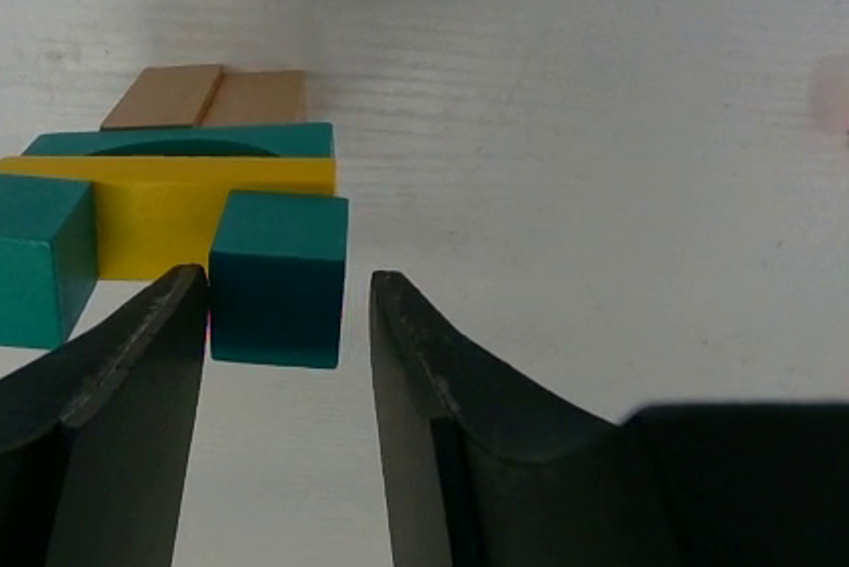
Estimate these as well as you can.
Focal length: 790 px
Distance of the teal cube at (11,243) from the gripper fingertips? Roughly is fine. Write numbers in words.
five centimetres
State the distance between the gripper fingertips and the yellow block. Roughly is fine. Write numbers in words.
three centimetres
